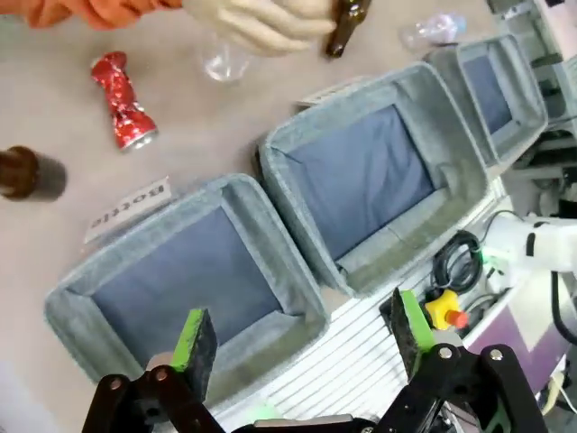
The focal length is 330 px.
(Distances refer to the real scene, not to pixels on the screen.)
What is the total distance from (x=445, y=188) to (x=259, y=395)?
513 mm

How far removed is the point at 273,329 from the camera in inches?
16.79

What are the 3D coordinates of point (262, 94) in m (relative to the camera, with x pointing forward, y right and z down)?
(0.419, -0.036, -0.172)

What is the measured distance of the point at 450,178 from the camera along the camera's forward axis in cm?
49.3

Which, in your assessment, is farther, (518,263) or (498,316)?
(498,316)

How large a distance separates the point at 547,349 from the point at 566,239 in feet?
1.67

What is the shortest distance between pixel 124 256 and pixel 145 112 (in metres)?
0.18

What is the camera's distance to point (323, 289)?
0.46 metres

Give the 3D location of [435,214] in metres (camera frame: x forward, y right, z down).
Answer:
(0.480, 0.231, -0.011)

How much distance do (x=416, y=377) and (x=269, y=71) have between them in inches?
16.78

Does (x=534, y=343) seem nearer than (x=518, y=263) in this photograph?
No

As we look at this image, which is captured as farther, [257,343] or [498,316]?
[498,316]

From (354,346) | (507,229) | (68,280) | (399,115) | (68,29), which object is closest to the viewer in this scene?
(68,280)

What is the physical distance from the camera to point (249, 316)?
0.42m

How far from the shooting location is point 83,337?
1.080ft

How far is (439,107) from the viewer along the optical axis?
438 mm

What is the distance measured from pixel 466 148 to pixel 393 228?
16.8cm

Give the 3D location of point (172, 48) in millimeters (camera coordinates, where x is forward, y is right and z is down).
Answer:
(373, -154, -229)

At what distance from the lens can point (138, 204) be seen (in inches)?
12.85

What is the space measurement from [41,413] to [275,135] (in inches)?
20.58

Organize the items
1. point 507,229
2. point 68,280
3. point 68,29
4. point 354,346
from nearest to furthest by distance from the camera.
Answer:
1. point 68,280
2. point 68,29
3. point 354,346
4. point 507,229

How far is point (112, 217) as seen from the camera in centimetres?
31.9

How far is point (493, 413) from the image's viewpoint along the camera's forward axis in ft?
0.24
